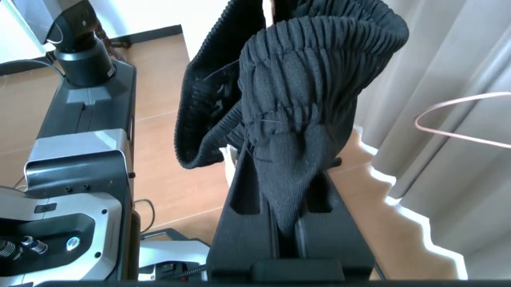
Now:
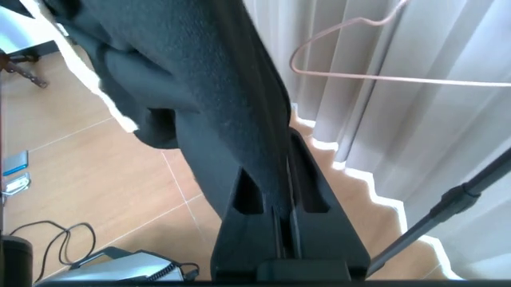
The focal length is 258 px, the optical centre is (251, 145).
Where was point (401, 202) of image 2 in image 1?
[460, 256]
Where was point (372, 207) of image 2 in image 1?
[425, 254]
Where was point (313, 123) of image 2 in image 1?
[375, 151]
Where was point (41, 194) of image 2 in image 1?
hidden
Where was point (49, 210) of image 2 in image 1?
hidden
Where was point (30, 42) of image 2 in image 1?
[127, 31]
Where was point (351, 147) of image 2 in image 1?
[411, 186]
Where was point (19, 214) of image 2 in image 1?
hidden
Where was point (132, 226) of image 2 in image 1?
[186, 213]
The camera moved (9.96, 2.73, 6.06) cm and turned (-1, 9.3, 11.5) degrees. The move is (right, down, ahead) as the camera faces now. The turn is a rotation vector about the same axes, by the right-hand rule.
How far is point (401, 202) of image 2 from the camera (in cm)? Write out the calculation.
In image 1: (460, 256)
Lens distortion: too large to triangulate
Depth ≈ 120.4 cm
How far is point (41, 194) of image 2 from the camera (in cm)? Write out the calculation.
In image 1: hidden, so can't triangulate
Depth ≈ 140.3 cm
